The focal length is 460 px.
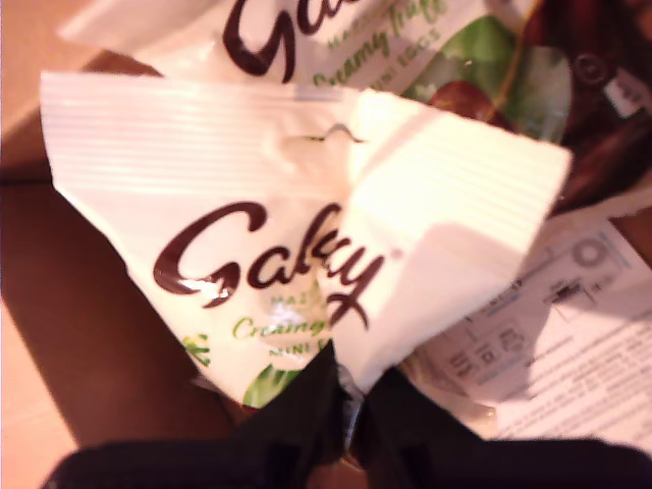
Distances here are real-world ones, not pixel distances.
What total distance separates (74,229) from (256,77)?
0.352ft

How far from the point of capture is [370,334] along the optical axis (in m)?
0.09

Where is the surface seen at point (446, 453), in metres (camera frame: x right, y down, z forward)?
(0.014, 0.024, 0.055)

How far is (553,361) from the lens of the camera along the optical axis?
149mm

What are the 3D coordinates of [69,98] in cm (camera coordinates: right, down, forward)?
(-5.4, -3.1, 9.5)

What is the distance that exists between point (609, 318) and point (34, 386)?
0.17m

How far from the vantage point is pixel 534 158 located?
7.7 centimetres

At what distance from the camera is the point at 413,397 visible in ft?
0.30

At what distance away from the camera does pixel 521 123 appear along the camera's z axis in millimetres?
115

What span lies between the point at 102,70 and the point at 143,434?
11.4 centimetres

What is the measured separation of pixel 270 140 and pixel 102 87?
0.116ft

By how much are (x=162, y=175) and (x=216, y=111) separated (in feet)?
0.06

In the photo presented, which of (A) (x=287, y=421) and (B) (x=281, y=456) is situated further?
(A) (x=287, y=421)

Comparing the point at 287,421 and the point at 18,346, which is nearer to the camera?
the point at 287,421

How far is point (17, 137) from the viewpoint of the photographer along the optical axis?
0.417ft

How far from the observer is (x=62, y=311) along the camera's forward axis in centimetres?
15.1

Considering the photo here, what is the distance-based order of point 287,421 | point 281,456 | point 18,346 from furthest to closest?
point 18,346
point 287,421
point 281,456

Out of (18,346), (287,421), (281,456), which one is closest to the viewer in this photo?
(281,456)

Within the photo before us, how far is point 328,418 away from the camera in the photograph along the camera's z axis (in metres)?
0.10

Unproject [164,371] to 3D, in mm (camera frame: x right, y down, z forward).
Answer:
(-65, 46, 177)

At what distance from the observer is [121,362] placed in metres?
0.16

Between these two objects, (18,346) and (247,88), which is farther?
(18,346)
